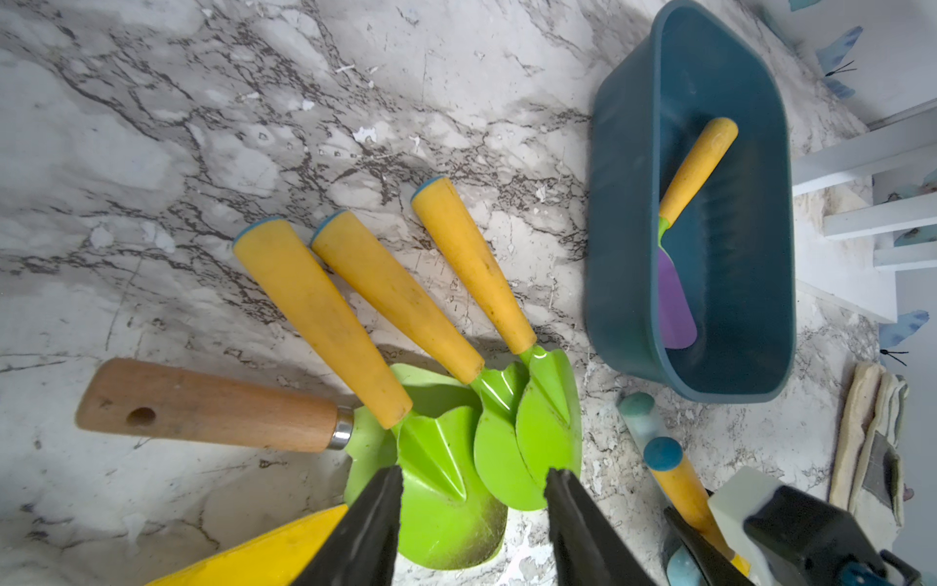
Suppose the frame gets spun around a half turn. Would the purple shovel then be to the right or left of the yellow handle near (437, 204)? left
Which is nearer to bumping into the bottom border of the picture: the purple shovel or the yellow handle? the purple shovel
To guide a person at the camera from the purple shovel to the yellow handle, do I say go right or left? left
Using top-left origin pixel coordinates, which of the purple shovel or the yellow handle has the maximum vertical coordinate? the purple shovel
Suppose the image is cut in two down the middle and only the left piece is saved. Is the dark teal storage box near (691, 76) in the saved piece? no
